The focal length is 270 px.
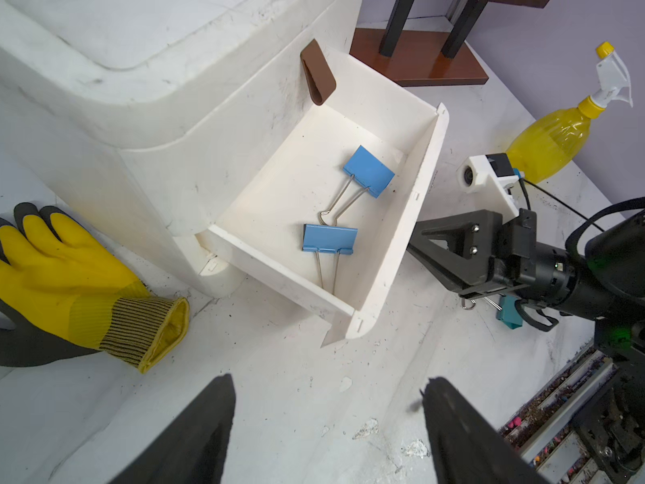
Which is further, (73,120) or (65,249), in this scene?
(65,249)

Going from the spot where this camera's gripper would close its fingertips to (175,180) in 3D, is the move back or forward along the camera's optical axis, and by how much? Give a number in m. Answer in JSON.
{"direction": "forward", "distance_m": 0.043}

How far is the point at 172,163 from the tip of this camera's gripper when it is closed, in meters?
0.117

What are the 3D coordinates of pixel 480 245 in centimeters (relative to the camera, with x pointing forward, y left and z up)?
(24.8, -14.9, -0.3)

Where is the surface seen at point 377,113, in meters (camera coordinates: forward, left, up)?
(0.324, -0.067, 0.145)

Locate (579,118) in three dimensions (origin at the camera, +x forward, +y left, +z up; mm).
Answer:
(395, -395, 177)

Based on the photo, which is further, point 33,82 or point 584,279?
point 584,279

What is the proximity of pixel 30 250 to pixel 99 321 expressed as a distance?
106 millimetres

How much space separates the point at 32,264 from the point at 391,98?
406 millimetres

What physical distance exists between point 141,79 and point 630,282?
0.346m

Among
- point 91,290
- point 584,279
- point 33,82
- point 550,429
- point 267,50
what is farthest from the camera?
point 550,429

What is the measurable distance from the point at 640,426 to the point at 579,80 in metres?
0.568

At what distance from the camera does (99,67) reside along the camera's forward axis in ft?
0.326

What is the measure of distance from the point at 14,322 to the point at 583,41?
0.928 m

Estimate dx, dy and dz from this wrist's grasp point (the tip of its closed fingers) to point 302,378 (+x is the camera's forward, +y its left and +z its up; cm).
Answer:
(20.5, 2.6, -9.1)

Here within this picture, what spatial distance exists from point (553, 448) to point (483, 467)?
1.294 ft

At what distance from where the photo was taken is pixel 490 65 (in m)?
0.648

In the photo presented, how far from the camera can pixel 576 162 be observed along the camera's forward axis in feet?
1.847

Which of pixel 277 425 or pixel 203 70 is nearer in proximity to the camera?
pixel 203 70

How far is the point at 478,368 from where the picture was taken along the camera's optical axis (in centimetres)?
33.7

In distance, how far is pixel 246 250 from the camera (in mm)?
188

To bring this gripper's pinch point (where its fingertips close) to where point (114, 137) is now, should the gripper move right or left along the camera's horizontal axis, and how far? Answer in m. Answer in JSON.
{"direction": "left", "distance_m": 0.085}

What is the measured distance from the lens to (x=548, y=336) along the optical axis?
1.219 feet

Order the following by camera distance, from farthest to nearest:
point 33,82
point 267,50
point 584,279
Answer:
1. point 584,279
2. point 267,50
3. point 33,82

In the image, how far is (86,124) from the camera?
4.21 inches

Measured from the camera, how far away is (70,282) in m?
0.288

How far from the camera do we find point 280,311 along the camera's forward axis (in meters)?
0.326
